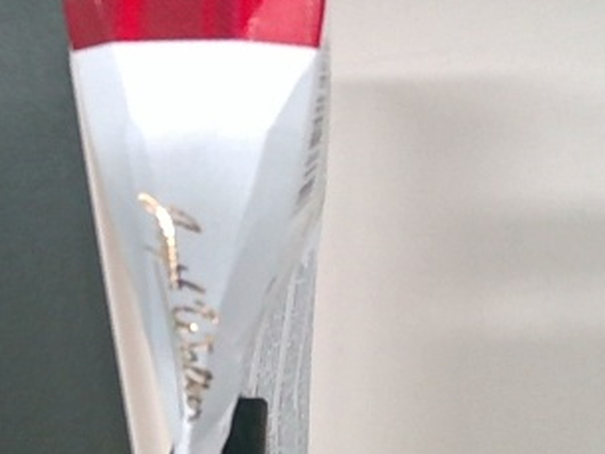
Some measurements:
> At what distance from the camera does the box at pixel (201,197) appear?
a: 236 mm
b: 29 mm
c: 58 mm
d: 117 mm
d
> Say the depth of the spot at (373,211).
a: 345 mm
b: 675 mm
a
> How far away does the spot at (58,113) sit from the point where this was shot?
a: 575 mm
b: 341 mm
b
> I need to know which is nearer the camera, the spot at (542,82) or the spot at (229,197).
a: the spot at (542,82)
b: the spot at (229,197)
b
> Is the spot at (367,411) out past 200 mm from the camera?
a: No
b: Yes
b
